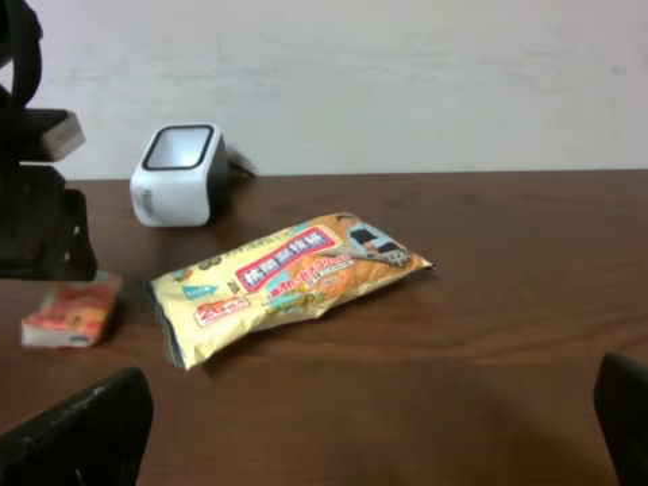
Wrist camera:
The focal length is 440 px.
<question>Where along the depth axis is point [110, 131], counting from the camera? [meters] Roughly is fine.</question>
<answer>0.62 m</answer>
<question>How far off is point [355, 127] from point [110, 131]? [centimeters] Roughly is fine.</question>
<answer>34 cm</answer>
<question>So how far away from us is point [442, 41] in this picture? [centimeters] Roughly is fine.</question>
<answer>50 cm</answer>
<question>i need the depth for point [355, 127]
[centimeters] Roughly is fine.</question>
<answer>57 cm</answer>
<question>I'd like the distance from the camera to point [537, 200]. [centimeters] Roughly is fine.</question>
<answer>50 cm</answer>
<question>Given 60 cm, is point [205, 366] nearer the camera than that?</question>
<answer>Yes</answer>
